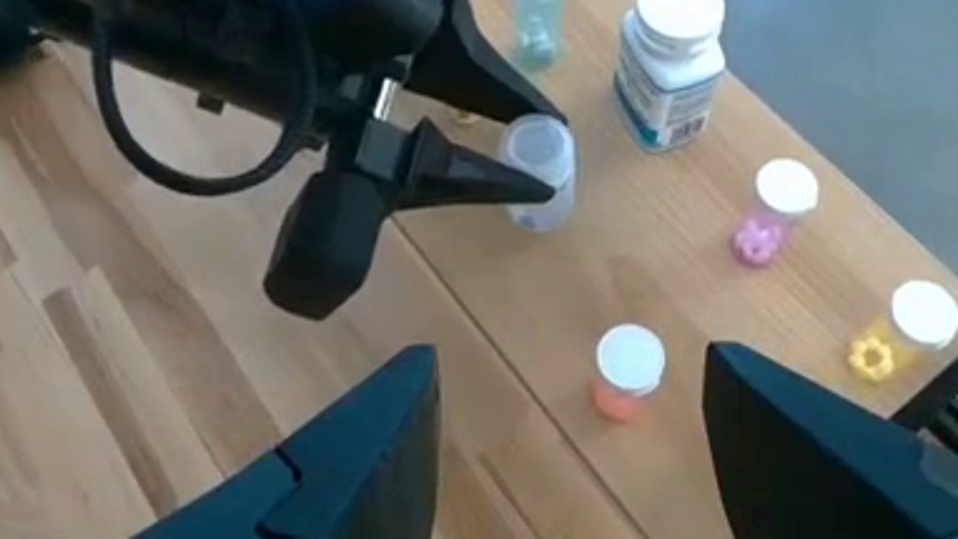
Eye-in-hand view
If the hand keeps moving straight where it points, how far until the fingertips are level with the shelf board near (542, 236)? 287 millimeters.
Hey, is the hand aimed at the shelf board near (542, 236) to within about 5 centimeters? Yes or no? no
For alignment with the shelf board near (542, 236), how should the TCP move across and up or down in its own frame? Right 6 millimeters; down 88 millimeters.
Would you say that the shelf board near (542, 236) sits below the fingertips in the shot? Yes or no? No.
